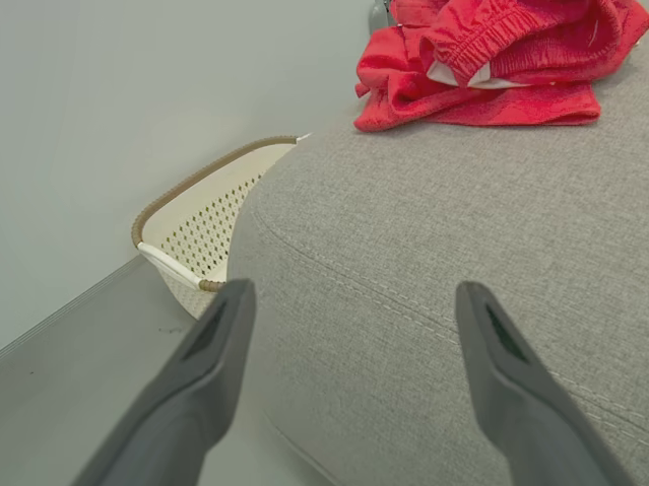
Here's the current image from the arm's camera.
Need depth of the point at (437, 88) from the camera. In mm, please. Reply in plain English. The point at (437, 88) lies at roughly 329mm from the camera.
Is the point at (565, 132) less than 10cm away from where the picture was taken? No
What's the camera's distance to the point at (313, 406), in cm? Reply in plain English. From the viewpoint of this photo, the point at (313, 406) is 30.9cm away.
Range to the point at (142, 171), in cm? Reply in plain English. The point at (142, 171) appears at a camera distance of 67.9cm.
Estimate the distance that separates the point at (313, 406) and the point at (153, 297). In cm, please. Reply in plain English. The straight-line distance between the point at (313, 406) and the point at (153, 297) is 40.1cm.
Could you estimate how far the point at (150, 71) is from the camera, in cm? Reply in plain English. The point at (150, 71) appears at a camera distance of 64.1cm.
